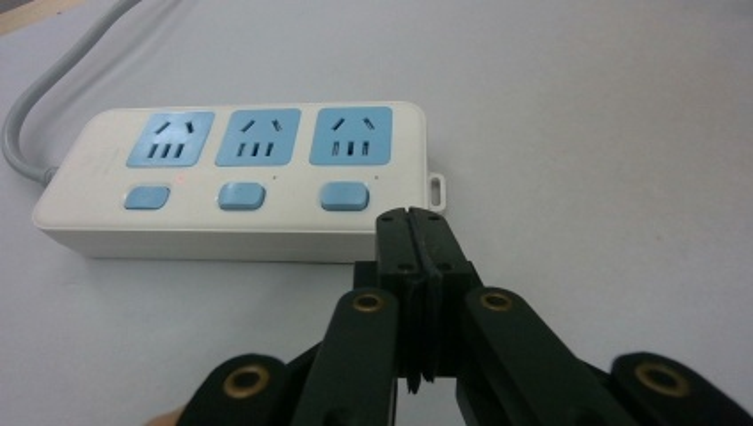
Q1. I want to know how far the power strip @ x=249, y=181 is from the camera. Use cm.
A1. 16.0 cm

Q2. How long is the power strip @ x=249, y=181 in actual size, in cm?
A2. 17.6 cm

